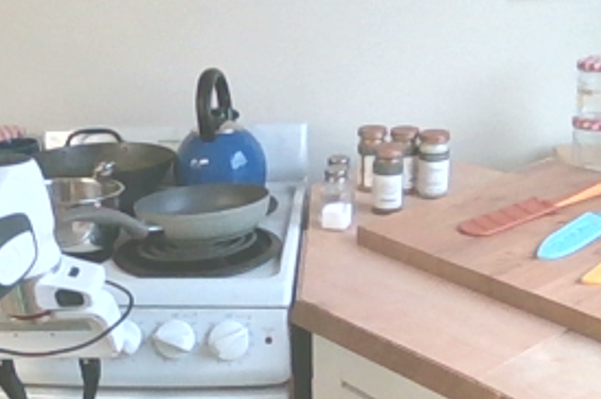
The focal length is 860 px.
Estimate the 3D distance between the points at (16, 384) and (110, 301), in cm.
17.6
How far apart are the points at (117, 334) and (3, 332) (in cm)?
13.8
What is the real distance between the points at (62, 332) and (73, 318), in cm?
2.3
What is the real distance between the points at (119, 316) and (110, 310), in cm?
2.6
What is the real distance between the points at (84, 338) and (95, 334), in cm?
1.5
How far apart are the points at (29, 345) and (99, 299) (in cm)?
11.0
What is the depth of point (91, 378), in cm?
103.9
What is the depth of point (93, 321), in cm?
98.8
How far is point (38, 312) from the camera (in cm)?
98.3
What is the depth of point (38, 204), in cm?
92.4
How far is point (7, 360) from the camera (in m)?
1.045
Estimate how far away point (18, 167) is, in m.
0.897
